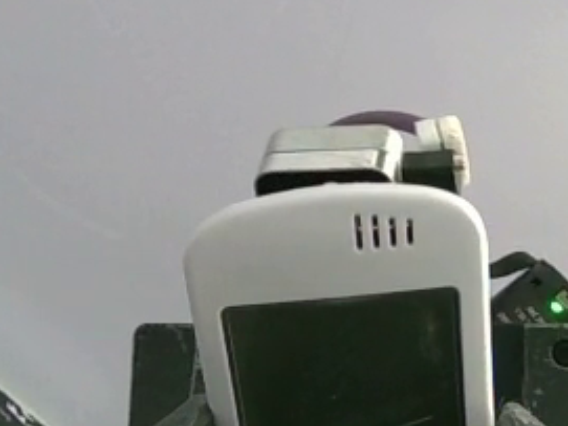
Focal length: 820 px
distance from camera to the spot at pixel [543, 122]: 74.4 cm.
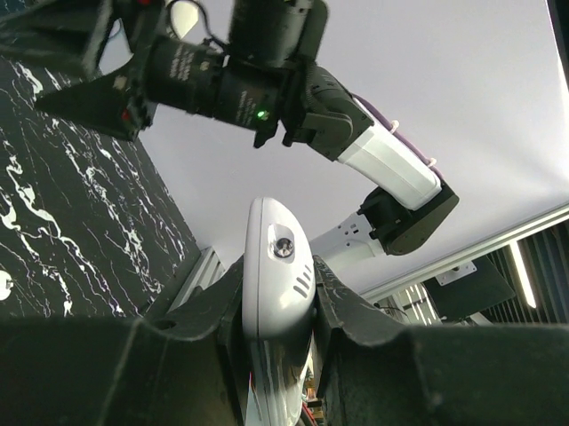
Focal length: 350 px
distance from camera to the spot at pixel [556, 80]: 79.5 cm.
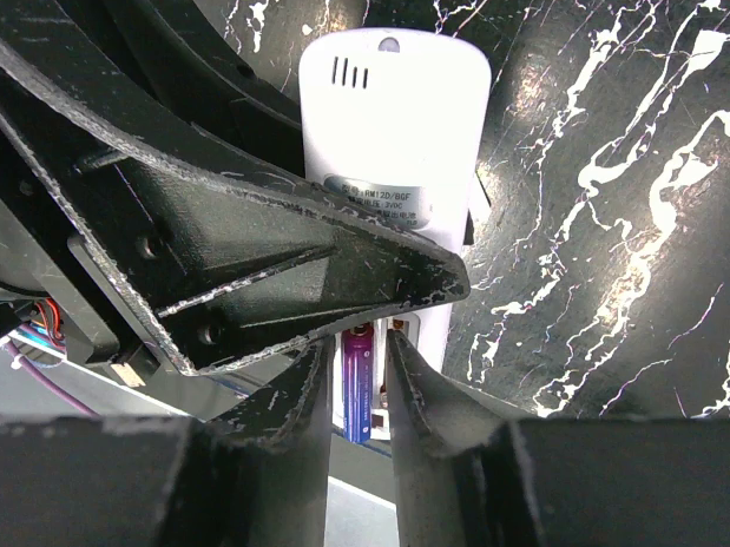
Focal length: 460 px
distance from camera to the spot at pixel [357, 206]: 11.4 cm.
